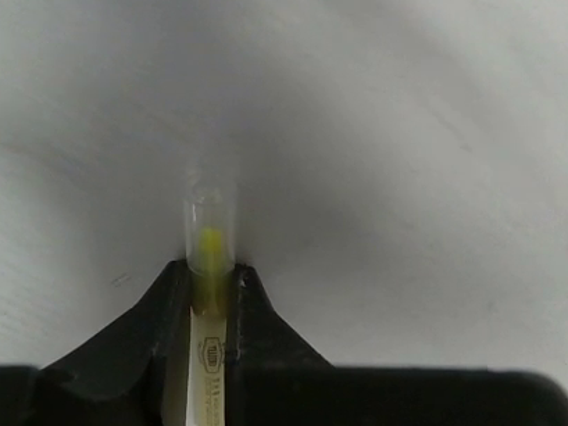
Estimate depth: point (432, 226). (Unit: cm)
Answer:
approx. 14.1 centimetres
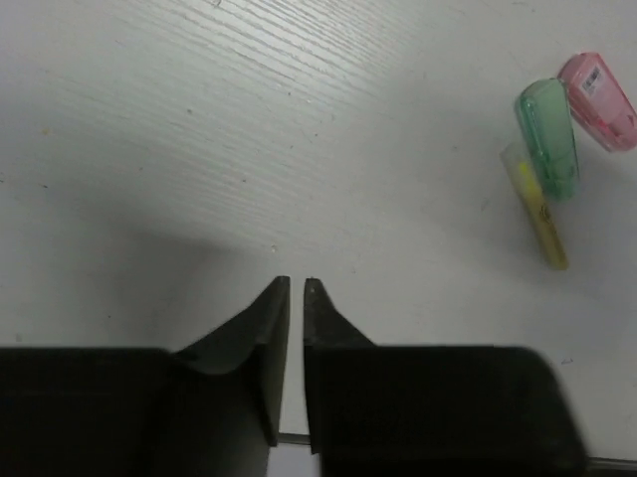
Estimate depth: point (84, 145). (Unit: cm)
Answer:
approx. 17.7 centimetres
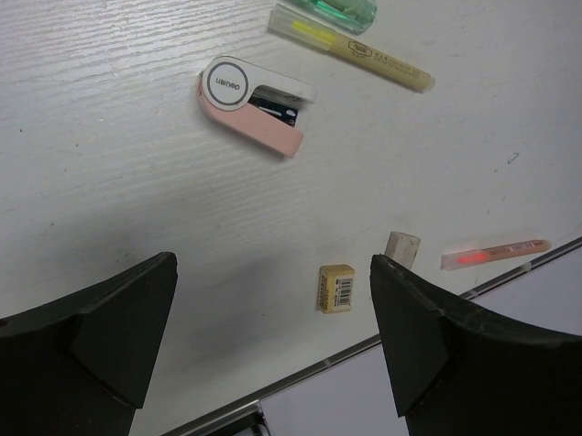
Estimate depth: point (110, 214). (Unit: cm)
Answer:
approx. 20.1 centimetres
